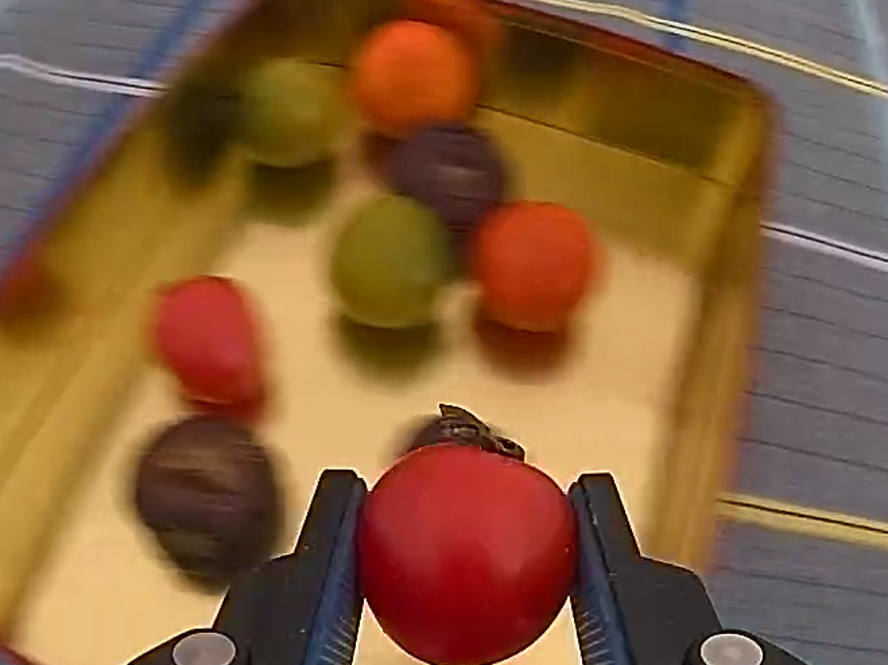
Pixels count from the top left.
teleop here, will the red round fruit fit between the pads at 1.7 cm open?
1. Yes
2. No
2. No
What is the depth value of the red round fruit?
1. 9.6 cm
2. 21.1 cm
1. 9.6 cm
